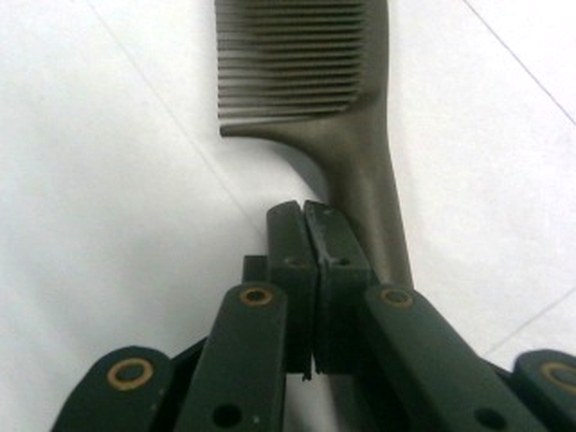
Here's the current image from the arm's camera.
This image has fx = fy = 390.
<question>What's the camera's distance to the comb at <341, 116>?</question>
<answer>0.093 m.</answer>
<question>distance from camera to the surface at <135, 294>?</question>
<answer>0.113 m.</answer>
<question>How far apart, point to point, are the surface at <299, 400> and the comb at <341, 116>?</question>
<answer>0.075 m.</answer>
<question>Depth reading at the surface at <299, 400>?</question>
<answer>0.105 m.</answer>
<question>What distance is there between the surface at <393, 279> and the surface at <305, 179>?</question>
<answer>0.042 m.</answer>
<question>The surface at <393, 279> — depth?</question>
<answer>0.089 m.</answer>
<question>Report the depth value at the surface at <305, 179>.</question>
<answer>0.117 m.</answer>
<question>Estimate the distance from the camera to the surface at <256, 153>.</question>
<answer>0.117 m.</answer>
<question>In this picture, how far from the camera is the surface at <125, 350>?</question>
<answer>0.059 m.</answer>
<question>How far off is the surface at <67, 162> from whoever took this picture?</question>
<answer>0.117 m.</answer>
